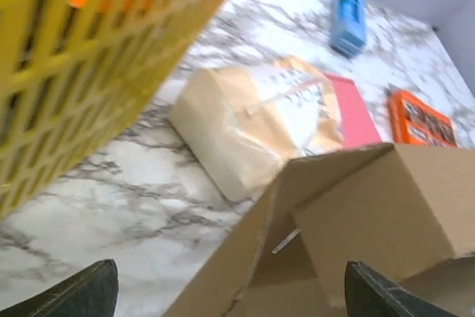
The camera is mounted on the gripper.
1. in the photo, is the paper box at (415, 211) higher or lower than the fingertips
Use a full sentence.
The paper box at (415, 211) is higher in the photo.
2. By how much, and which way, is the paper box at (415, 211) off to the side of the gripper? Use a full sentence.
To be in line with the paper box at (415, 211), the fingertips should slide 78 mm to the right.
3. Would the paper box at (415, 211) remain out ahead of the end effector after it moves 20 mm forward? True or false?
True.
